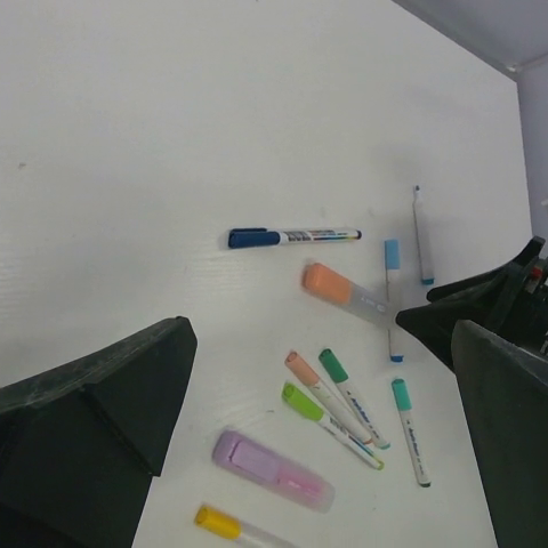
Query: Straight-line distance from the fingertips of the gripper to the blue pen cap at (400,387): at most 41 cm?
A: No B: Yes
Result: B
Query: Is the straight-line distance between the gripper's fingertips and the green cap at (328,360) at most 9.6 cm?
A: No B: Yes
Result: A
